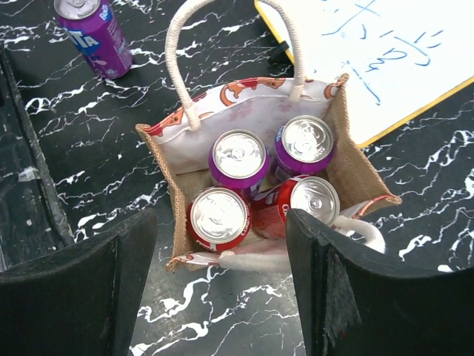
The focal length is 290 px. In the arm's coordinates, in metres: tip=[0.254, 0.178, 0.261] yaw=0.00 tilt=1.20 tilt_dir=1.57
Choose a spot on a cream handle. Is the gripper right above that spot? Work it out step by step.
Cream handle: pixel (183, 18)
Spot straight below the gripper: (224, 242)
Error right in the image ~ -0.030 m
Error up in the image ~ 0.151 m
Image right, in the arm's axes = (cos(yaw), sin(yaw)) = (cos(0.00), sin(0.00)) = (1.000, 0.000)
Image up, in the arm's axes = (-sin(yaw), cos(yaw)) = (0.000, 1.000)
Move = error right * image right + error up * image up = -0.030 * (1.000, 0.000) + 0.151 * (0.000, 1.000) = (-0.030, 0.151) m
New position = tip + move = (0.254, 0.178) + (-0.030, 0.151) = (0.224, 0.329) m
Length of the move = sqrt((-0.030)**2 + 0.151**2) = 0.154 m
Lined up (within 0.02 m)? 0.154 >= 0.02, so no
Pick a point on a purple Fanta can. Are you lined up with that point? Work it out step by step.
Purple Fanta can: pixel (89, 22)
Spot straight below the gripper: (224, 242)
Error right in the image ~ -0.162 m
Error up in the image ~ 0.259 m
Image right, in the arm's axes = (cos(yaw), sin(yaw)) = (cos(0.00), sin(0.00)) = (1.000, 0.000)
Image up, in the arm's axes = (-sin(yaw), cos(yaw)) = (0.000, 1.000)
Move = error right * image right + error up * image up = -0.162 * (1.000, 0.000) + 0.259 * (0.000, 1.000) = (-0.162, 0.259) m
New position = tip + move = (0.254, 0.178) + (-0.162, 0.259) = (0.092, 0.437) m
Length of the move = sqrt((-0.162)**2 + 0.259**2) = 0.305 m
Lined up (within 0.02 m)? 0.305 >= 0.02, so no
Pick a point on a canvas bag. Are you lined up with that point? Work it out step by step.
Canvas bag: pixel (257, 105)
Spot straight below the gripper: (224, 242)
Error right in the image ~ 0.036 m
Error up in the image ~ 0.149 m
Image right, in the arm's axes = (cos(yaw), sin(yaw)) = (cos(0.00), sin(0.00)) = (1.000, 0.000)
Image up, in the arm's axes = (-sin(yaw), cos(yaw)) = (0.000, 1.000)
Move = error right * image right + error up * image up = 0.036 * (1.000, 0.000) + 0.149 * (0.000, 1.000) = (0.036, 0.149) m
New position = tip + move = (0.254, 0.178) + (0.036, 0.149) = (0.290, 0.327) m
Length of the move = sqrt(0.036**2 + 0.149**2) = 0.153 m
Lined up (within 0.02 m)? 0.153 >= 0.02, so no
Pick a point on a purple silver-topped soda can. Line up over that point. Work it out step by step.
Purple silver-topped soda can: pixel (239, 157)
Spot straight below the gripper: (224, 242)
Error right in the image ~ 0.015 m
Error up in the image ~ 0.084 m
Image right, in the arm's axes = (cos(yaw), sin(yaw)) = (cos(0.00), sin(0.00)) = (1.000, 0.000)
Image up, in the arm's axes = (-sin(yaw), cos(yaw)) = (0.000, 1.000)
Move = error right * image right + error up * image up = 0.015 * (1.000, 0.000) + 0.084 * (0.000, 1.000) = (0.015, 0.084) m
New position = tip + move = (0.254, 0.178) + (0.015, 0.084) = (0.269, 0.262) m
Length of the move = sqrt(0.015**2 + 0.084**2) = 0.085 m
Lined up before moving (within 0.02 m)? 0.085 >= 0.02, so no
